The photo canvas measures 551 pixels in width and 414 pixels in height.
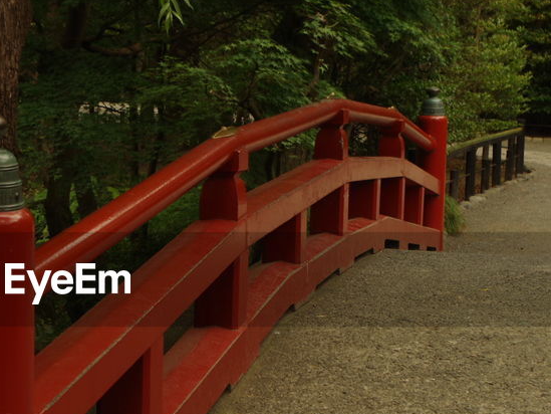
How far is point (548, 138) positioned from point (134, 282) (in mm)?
25580

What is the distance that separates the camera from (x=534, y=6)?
28.2 m

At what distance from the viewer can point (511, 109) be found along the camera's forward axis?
2031cm

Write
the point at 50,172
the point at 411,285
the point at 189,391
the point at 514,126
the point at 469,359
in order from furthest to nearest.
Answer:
1. the point at 514,126
2. the point at 50,172
3. the point at 411,285
4. the point at 469,359
5. the point at 189,391

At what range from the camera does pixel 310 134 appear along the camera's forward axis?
8698 mm

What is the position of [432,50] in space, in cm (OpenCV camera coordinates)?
(133, -133, 1022)

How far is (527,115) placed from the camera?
28.8 metres

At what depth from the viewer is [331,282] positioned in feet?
21.2

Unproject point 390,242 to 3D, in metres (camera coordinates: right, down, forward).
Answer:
(0.88, 0.28, 8.96)

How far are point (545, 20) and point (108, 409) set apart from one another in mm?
26709

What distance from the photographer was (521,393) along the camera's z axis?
4.72m

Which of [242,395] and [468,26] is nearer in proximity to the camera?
[242,395]

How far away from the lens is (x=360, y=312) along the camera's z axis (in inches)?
229

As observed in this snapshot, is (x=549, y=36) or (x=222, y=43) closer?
(x=222, y=43)

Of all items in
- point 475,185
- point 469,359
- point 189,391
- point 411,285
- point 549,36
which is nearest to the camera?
point 189,391

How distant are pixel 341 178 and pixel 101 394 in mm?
3501

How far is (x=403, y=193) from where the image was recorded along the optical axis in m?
8.43

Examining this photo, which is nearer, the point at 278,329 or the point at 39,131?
the point at 278,329

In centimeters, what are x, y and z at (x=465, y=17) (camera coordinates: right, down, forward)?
(280, -281, 1780)

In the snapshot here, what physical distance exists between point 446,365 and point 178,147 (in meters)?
3.76

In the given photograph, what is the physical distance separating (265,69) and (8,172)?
16.5 ft

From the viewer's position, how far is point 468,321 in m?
5.74

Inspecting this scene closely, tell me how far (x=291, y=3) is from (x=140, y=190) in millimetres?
4732
